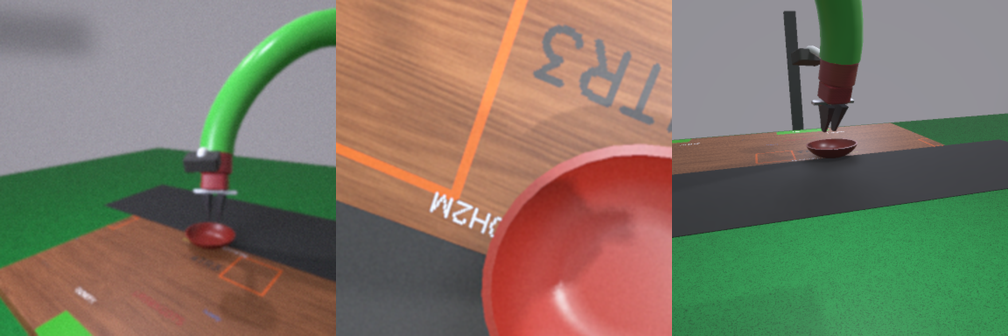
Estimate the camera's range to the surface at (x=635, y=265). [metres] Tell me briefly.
In this image, the depth of the surface at (x=635, y=265) is roughly 0.172 metres.
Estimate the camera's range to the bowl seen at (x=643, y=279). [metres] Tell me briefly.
In this image, the depth of the bowl seen at (x=643, y=279) is roughly 0.172 metres.
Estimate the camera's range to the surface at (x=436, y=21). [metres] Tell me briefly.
In this image, the depth of the surface at (x=436, y=21) is roughly 0.182 metres.
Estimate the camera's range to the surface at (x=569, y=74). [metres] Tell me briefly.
In this image, the depth of the surface at (x=569, y=74) is roughly 0.172 metres.
